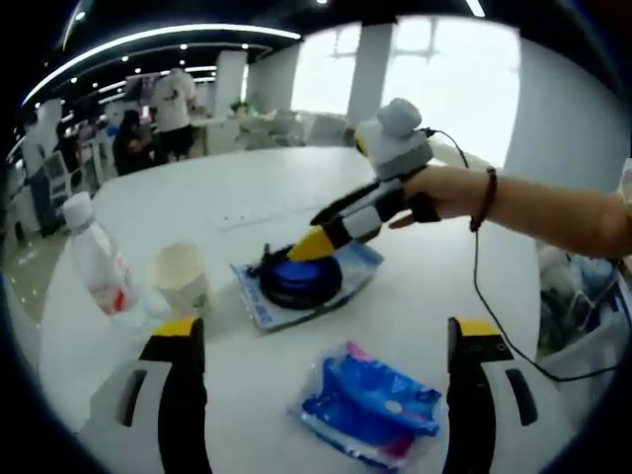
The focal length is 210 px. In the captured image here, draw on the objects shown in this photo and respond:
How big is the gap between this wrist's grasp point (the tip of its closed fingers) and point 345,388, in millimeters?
84

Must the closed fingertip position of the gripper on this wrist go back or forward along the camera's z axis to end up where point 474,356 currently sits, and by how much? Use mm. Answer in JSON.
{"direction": "back", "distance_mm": 65}

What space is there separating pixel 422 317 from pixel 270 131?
3.077 metres

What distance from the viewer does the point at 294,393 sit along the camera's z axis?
157mm

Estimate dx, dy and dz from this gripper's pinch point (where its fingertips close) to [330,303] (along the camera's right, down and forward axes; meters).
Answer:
(0.010, 0.038, 0.124)

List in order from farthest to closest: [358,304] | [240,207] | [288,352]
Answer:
[240,207] > [358,304] > [288,352]

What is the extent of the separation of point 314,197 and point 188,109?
233.3 centimetres

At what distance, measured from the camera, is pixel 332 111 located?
3149 mm

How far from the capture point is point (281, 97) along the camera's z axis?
407.6 centimetres

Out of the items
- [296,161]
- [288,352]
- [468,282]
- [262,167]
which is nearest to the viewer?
[288,352]

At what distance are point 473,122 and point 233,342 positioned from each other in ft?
8.125

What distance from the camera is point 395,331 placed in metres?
0.233

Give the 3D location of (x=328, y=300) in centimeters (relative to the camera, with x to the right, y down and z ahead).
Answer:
(0.5, 8.5, 25.1)

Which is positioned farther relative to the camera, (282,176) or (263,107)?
(263,107)

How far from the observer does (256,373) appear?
0.168 m

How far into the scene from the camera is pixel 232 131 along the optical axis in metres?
2.535

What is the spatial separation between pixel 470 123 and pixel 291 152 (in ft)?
6.401

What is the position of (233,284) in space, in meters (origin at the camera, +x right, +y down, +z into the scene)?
(-0.124, 0.072, 0.262)

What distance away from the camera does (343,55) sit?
252.5cm

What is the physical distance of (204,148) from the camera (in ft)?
7.964

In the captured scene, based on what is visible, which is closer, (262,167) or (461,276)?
(461,276)

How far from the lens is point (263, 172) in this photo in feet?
2.131

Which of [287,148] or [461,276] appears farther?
[287,148]

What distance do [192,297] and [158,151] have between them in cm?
237.5

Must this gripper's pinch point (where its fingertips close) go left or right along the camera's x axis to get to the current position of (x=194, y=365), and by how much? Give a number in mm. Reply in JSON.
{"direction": "left", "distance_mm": 47}

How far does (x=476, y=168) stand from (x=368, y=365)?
7.529 feet

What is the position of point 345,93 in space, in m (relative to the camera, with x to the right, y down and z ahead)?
(0.337, -2.209, 2.808)
